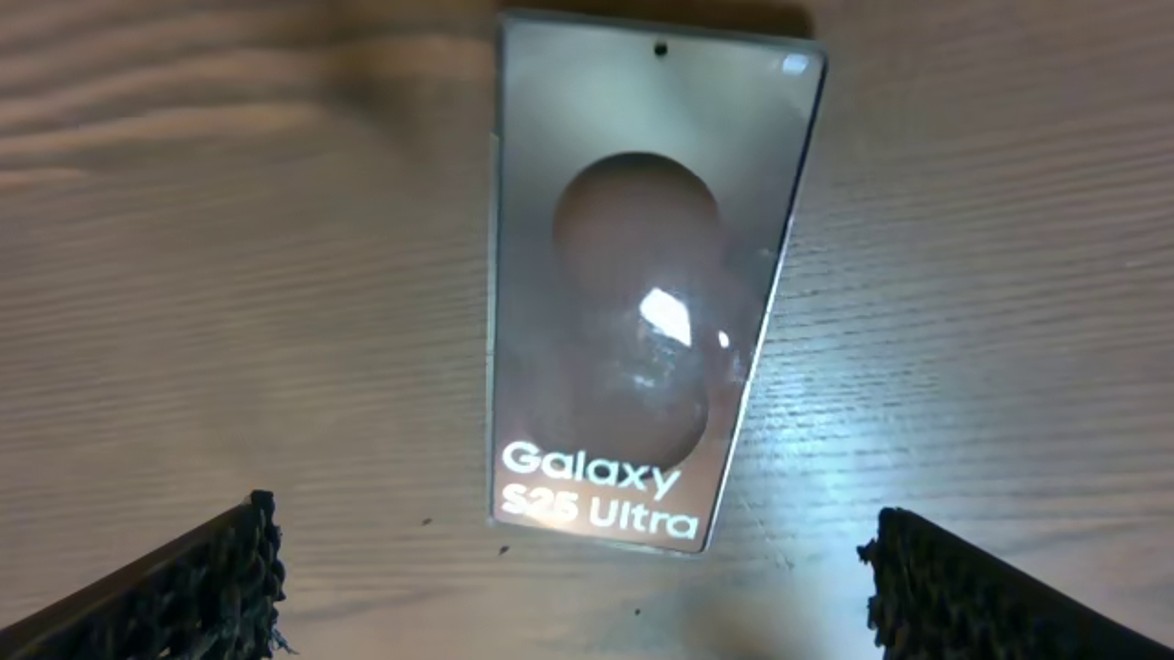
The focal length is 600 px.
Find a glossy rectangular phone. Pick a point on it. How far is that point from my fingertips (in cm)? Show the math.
Where the fingertips would meet: at (585, 542), depth ≈ 9.5 cm
Glossy rectangular phone: at (657, 116), depth ≈ 14.5 cm
Ahead = object depth - fingertip depth = 14.5 - 9.5 = 5.0 cm
Right of the fingertips ≈ 1.7 cm
Down from the fingertips ≈ -8.6 cm
Straight-line distance = √(ahead² + right² + down²) = √(5.0² + 1.7² + (-8.6)²) = 10.1 cm
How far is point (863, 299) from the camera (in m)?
0.172
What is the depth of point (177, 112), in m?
0.163
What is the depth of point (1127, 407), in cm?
18.0
